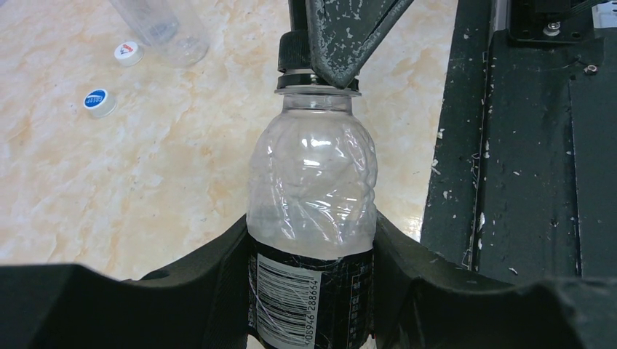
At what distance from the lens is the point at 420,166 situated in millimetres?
262

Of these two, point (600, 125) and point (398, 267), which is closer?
point (398, 267)

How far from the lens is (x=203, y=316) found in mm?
67

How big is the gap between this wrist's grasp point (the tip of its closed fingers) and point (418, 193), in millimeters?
134

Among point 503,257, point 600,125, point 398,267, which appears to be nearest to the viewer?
point 398,267

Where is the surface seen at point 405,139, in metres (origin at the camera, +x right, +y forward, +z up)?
(0.081, 0.277, 0.031)

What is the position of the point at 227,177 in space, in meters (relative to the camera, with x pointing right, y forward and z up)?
(-0.079, 0.289, -0.002)

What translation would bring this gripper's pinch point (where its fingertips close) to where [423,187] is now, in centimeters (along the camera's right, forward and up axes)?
(8.9, 10.5, 0.8)

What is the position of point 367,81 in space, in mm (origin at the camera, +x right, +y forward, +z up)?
(54, 316, 94)

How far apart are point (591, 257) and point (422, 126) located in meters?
0.15

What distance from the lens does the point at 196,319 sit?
0.06 metres

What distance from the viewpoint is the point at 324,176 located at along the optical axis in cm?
10.1

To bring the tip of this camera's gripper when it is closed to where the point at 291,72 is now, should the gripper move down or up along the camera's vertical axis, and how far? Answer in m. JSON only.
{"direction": "up", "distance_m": 0.053}

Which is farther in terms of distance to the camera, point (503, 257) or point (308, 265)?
point (503, 257)

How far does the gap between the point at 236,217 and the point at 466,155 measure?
205mm

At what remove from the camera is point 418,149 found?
0.27m

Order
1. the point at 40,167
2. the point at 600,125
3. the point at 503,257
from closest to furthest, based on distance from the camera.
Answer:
1. the point at 503,257
2. the point at 600,125
3. the point at 40,167

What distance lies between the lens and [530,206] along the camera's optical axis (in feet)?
0.76

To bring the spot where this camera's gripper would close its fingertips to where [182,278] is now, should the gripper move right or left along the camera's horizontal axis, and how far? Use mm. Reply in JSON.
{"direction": "left", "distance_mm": 29}

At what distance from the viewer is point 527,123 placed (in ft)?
0.86

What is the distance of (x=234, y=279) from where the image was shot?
0.309 ft

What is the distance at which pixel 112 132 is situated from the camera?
0.34 metres

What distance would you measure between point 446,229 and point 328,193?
17.5cm

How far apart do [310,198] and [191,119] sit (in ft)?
0.88

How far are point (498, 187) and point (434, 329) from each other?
0.21 m

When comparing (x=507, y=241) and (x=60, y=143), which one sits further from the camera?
(x=60, y=143)

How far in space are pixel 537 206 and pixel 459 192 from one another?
0.177ft
